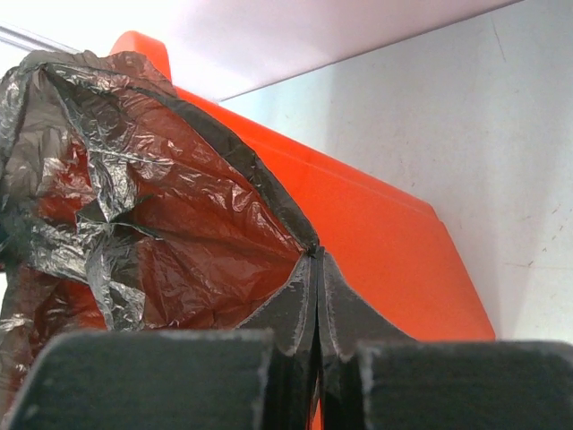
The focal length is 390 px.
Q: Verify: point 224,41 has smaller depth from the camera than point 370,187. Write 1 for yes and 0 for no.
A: 0
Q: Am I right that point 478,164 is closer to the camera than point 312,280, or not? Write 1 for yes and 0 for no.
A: 0
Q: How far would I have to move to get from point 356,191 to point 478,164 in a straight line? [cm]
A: Roughly 18.9 centimetres
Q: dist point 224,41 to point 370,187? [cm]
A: Roughly 42.2 centimetres
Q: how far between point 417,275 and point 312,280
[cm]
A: Roughly 26.6 centimetres
